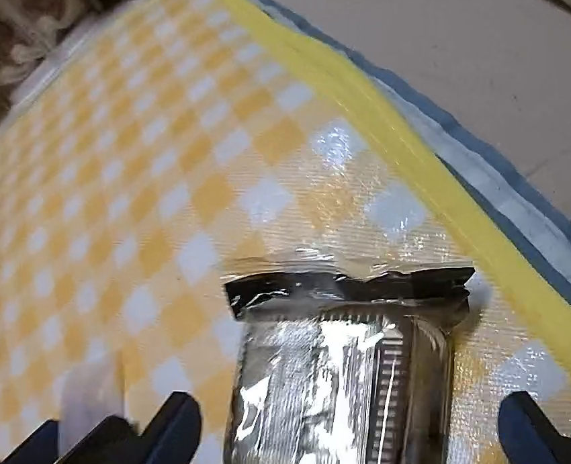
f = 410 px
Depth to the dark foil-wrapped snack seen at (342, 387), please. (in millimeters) Roughly 101 millimeters.
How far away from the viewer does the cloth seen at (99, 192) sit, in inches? Roughly 10.0 inches.
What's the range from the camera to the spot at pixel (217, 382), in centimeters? Roughly 15.4 centimeters.
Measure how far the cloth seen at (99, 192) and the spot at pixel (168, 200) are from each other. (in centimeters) Roughly 7.3 centimeters.
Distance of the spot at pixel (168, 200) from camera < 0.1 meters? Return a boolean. False
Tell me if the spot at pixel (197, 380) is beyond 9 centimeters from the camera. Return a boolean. True
